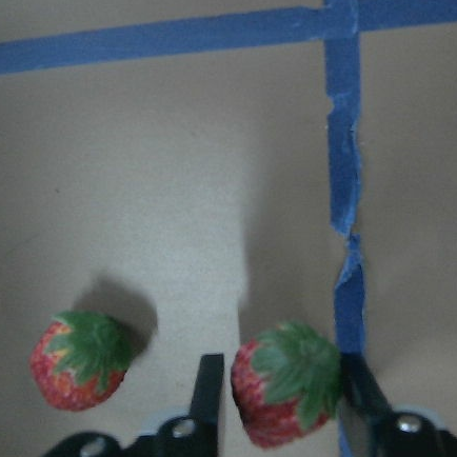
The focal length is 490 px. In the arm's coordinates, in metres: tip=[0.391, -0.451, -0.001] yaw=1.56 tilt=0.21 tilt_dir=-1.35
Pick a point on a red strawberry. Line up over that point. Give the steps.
Red strawberry: pixel (285, 374)
Spot straight below the gripper: (280, 384)
Error right in the image ≈ 0.005 m
Error up in the image ≈ 0.017 m
Image right, in the arm's axes = (cos(yaw), sin(yaw)) = (cos(1.56), sin(1.56)) = (0.011, 1.000)
Image up, in the arm's axes = (-sin(yaw), cos(yaw)) = (-1.000, 0.011)
Move = error right × image right + error up × image up = 0.005 × (0.011, 1.000) + 0.017 × (-1.000, 0.011) = (-0.017, 0.005) m
Goal = tip + move = (0.391, -0.451) + (-0.017, 0.005) = (0.374, -0.446) m
Distance to move = √((-0.017)² + 0.005²) = 0.018 m
Lined up already (within 0.02 m)? 0.018 < 0.02, so yes
